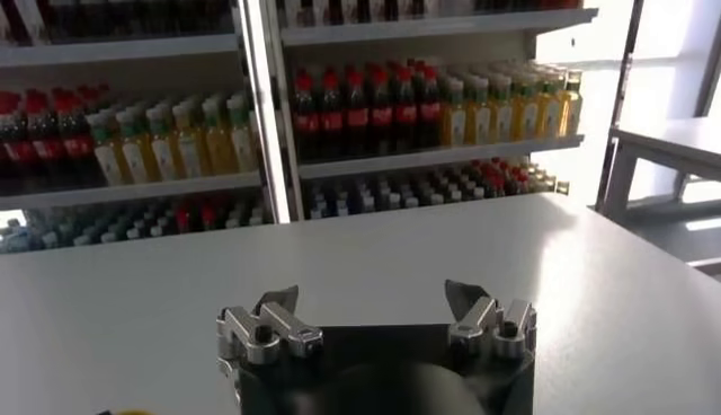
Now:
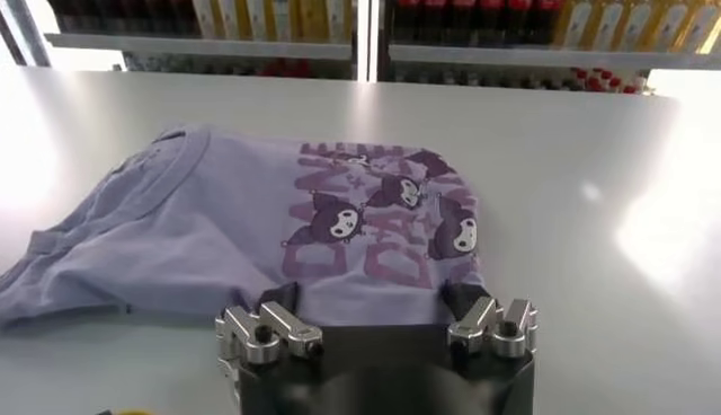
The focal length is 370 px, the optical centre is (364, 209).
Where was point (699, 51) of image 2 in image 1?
[558, 135]
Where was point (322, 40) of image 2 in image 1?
[232, 170]
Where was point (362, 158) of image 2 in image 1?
hidden
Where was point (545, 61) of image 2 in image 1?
[440, 160]
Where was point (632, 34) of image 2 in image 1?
[504, 129]
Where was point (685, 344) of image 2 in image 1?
out of view
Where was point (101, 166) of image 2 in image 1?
out of view
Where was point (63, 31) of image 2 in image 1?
out of view
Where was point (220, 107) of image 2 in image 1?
[106, 288]
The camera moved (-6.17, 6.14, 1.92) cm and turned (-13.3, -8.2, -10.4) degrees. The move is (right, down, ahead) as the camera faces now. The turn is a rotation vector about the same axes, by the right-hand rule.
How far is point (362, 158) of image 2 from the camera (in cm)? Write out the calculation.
In image 1: hidden, so can't triangulate
Estimated depth ~ 31.2 cm
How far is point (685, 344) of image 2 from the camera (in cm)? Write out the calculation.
In image 1: out of view, so can't triangulate
Estimated depth ~ 19.6 cm
